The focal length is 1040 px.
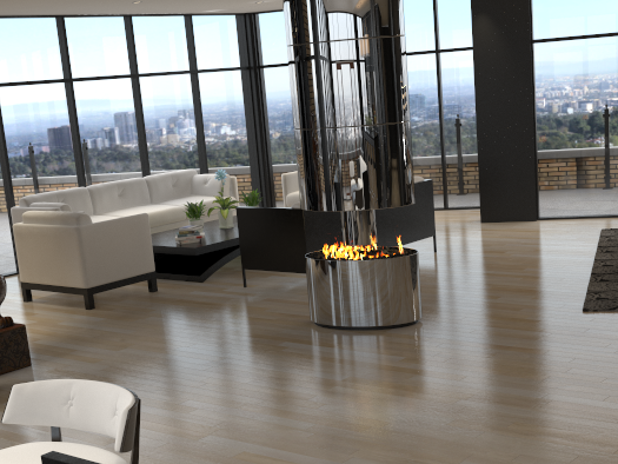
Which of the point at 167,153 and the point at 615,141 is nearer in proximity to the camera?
the point at 615,141

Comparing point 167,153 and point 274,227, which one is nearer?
point 274,227

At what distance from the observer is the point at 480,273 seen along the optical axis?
936 cm

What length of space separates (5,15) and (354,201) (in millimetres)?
5634

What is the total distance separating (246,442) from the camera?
5439mm

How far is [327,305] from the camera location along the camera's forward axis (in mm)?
7729

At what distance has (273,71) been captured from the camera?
46.7 ft

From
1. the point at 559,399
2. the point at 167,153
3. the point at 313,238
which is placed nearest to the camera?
the point at 559,399

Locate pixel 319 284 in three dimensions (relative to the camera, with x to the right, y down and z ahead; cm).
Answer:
(8, 39, 776)

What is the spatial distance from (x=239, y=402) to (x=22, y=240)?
4270mm

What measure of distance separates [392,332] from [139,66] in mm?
6538

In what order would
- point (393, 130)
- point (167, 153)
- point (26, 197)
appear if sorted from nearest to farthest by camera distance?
point (393, 130) → point (26, 197) → point (167, 153)

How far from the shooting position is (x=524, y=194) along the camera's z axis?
39.9ft

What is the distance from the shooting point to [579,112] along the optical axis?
11927 millimetres

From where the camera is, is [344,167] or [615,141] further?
[615,141]

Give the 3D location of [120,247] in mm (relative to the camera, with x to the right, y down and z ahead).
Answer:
(-1707, 150, 9471)

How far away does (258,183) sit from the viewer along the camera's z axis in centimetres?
1444

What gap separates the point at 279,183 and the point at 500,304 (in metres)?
6.77

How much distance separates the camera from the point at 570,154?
12029 mm

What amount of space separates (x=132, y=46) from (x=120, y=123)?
92 centimetres

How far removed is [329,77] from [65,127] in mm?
5456

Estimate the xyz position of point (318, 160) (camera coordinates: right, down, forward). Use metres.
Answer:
(0.07, -0.51, 7.56)

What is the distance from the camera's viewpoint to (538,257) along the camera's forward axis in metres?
9.92
